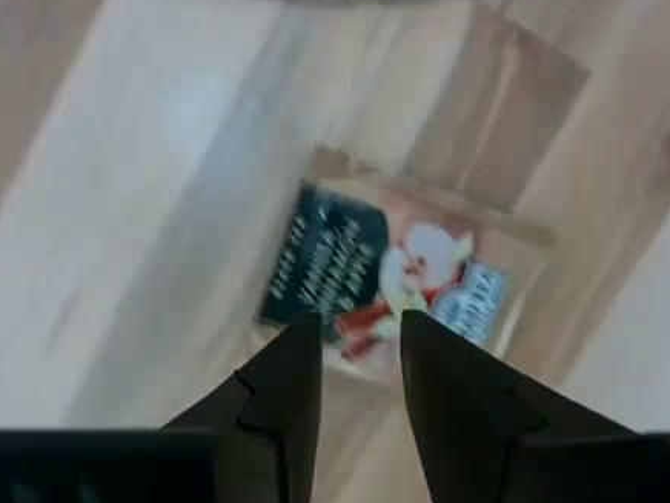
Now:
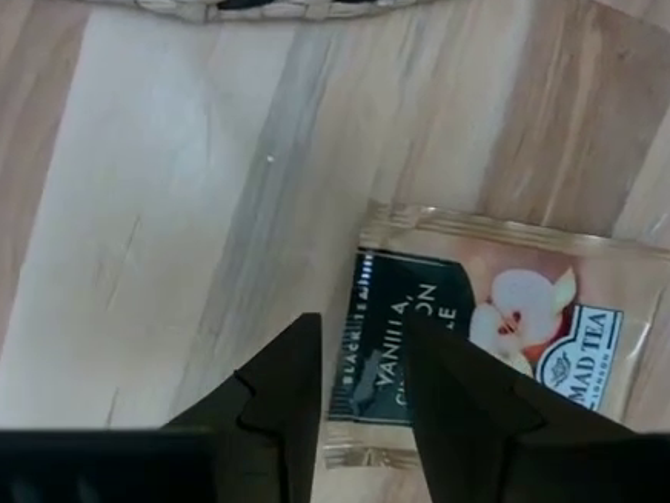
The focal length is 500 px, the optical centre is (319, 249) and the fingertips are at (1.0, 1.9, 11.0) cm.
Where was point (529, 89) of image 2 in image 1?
[458, 86]
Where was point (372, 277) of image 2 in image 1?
[311, 210]
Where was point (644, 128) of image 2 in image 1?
[545, 134]
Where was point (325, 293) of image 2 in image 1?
[271, 216]
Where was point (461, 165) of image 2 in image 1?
[397, 134]
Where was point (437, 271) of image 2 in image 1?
[363, 213]
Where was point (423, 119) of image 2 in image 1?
[372, 93]
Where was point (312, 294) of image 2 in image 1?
[261, 216]
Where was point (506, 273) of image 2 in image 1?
[418, 225]
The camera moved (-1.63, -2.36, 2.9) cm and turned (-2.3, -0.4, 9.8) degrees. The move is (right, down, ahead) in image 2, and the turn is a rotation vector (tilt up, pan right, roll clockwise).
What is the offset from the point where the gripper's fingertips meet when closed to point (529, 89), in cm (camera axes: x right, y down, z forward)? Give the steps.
Same point in image 1: (458, 86)
Lens distortion: small
Corrected for the turn = (458, 86) rotated by (2.3, 0.4, -9.8) degrees = (432, 41)
Shift in x = 432 - 529 = -97 px
Pixels from centre = 432 - 319 = 113 px
Depth = (focal length * move right - pixels from centre * move ahead) / shift = (500 * (-1.63) - 113 * 2.9) / (-97) = (-815 - 327.7) / (-97) = -1142.7 / (-97) = 11.8 cm
Right of the camera = (x - centre x) * depth / focal length = (529 - 319) * 11.8 / 500 = 5.0 cm
Down from the camera = (y - centre y) * depth / focal length = (89 - 249) * 11.8 / 500 = -3.8 cm
From the fingertips = (right, down, depth) - fingertips = (5.0, -3.8, 11.8) - (1.0, 1.9, 11.0) = (4.0, -5.7, 0.8) cm
Between the fingers? no
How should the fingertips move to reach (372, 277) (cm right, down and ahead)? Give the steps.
Same point in image 1: (311, 210)
Lens distortion: small
Corrected for the turn = (311, 210) rotated by (2.3, 0.4, -9.8) degrees = (306, 191)
Shift in y = 191 - 277 = -86 px
Pixels from centre = 191 - 249 = -58 px
Depth = (focal length * move down - pixels from centre * move ahead) / shift = (500 * (-2.36) - (-58) * 2.9) / (-86) = (-1180 - (-168.2)) / (-86) = -1011.8 / (-86) = 11.8 cm
Right of the camera = (x - centre x) * depth / focal length = (372 - 319) * 11.8 / 500 = 1.3 cm
Down from the camera = (y - centre y) * depth / focal length = (277 - 249) * 11.8 / 500 = 0.7 cm
From the fingertips = (right, down, depth) - fingertips = (1.3, 0.7, 11.8) - (1.0, 1.9, 11.0) = (0.3, -1.2, 0.8) cm
Between the fingers? maybe
